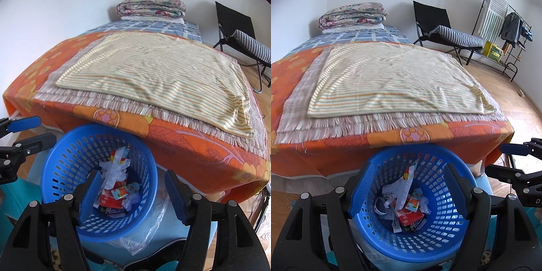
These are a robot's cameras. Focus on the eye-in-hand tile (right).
1. Ranking the bed at (303, 149) and the spot at (389, 206) by distance from the camera, which comes out farther?
spot at (389, 206)
2. What's the extra depth of the spot at (418, 71) beyond the blue basket at (451, 233) (centimeters)? Roughly is fine. Number only.
15
3. Depth to the spot at (369, 220), please. I need it in centimeters. Roughly is fine. Number only.
23
4. Which sits closer to the camera, the spot at (504, 118) or the spot at (461, 189), in this frame?
spot at (461, 189)
5. is the spot at (479, 94) further away than 20 centimetres from cam
yes
6. How far are the blue basket at (451, 233) and the bed at (303, 149) from each other (centimeters)? Roughly is fine. Number only.
34
7. Distance of the spot at (479, 94) relative to the spot at (369, 105) (centimeters)? Roughly is fine. Number only.
34
